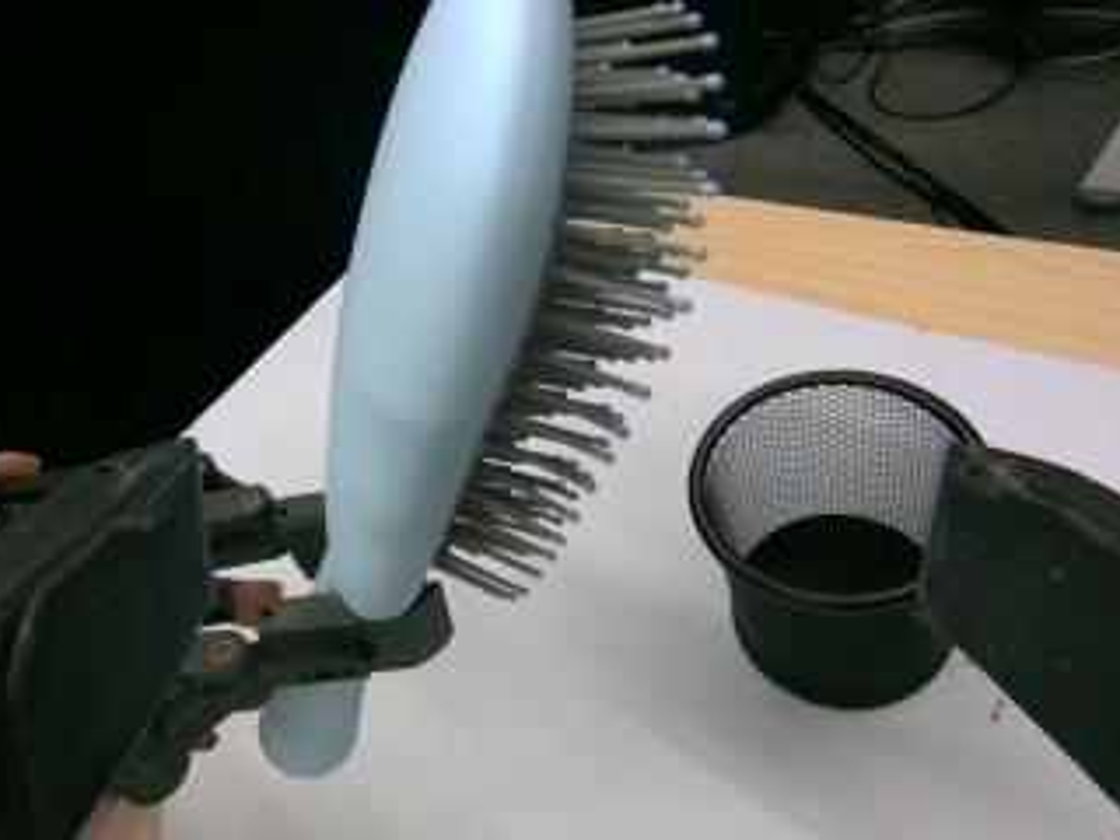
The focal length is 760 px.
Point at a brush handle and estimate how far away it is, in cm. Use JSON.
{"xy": [456, 218], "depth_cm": 10.3}
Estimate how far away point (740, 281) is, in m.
0.476
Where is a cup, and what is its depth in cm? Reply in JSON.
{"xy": [820, 460], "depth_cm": 29.0}
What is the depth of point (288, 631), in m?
0.159
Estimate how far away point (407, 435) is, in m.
0.113
